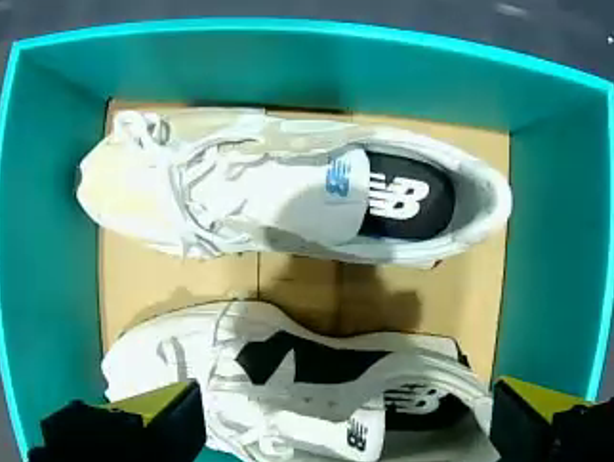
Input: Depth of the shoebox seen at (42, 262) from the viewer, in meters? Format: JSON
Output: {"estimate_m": 0.234}
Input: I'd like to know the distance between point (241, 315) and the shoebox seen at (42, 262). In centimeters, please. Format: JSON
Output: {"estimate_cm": 14.9}
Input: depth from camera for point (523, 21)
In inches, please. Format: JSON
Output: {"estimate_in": 12.9}
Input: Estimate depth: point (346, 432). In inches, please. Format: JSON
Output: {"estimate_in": 8.8}
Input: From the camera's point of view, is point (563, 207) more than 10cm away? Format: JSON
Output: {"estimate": true}
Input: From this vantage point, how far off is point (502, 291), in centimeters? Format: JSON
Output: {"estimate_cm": 32.6}
